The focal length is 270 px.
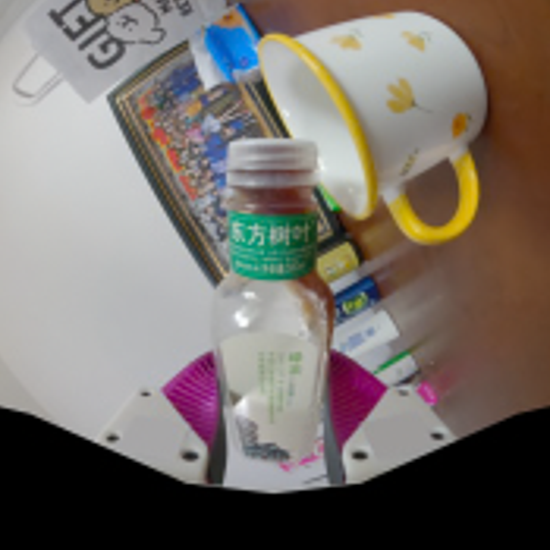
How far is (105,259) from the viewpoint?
0.68m

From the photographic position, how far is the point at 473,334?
0.739 feet

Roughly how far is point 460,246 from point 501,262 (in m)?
0.05

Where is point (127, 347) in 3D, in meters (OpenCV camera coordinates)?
(-0.481, 0.250, 0.787)

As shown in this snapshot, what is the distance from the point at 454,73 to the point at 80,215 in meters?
0.84

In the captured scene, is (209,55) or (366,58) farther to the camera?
(209,55)

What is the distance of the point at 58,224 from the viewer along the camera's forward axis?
0.62 meters

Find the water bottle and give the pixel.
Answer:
(271, 319)

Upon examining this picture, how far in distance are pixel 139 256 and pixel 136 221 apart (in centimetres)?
9.5

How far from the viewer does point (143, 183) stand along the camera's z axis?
2.008ft

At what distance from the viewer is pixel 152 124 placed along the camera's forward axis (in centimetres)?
52.5

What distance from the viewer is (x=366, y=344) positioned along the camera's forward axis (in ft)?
1.91

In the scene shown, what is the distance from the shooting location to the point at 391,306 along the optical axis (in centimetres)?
53.8

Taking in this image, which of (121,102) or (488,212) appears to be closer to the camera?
(488,212)

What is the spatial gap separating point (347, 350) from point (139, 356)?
650 millimetres

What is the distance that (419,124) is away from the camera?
3.08 inches

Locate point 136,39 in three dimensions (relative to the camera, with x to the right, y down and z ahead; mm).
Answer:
(-258, -419, 304)

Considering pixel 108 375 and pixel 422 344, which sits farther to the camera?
pixel 108 375
